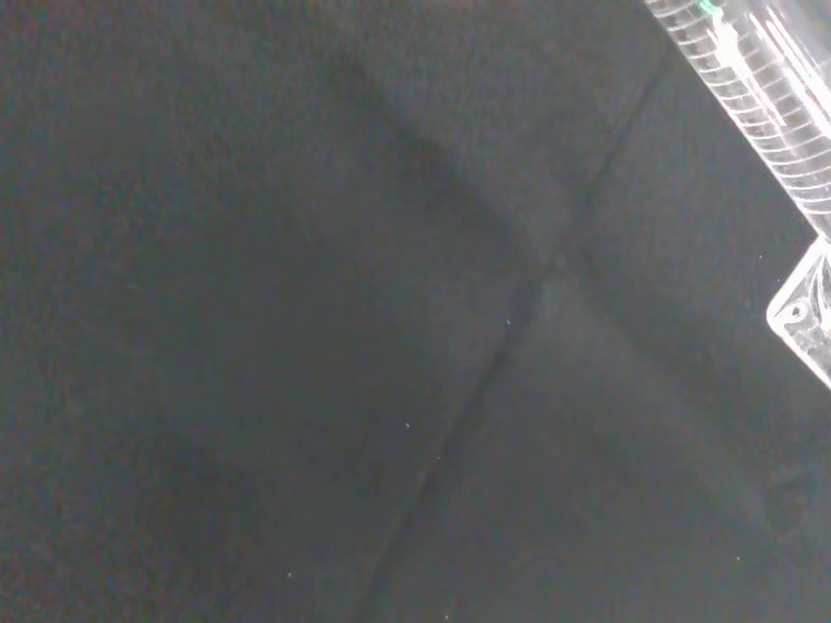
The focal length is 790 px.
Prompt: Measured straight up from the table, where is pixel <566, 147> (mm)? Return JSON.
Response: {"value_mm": 0}

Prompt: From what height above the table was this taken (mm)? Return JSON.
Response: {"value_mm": 250}

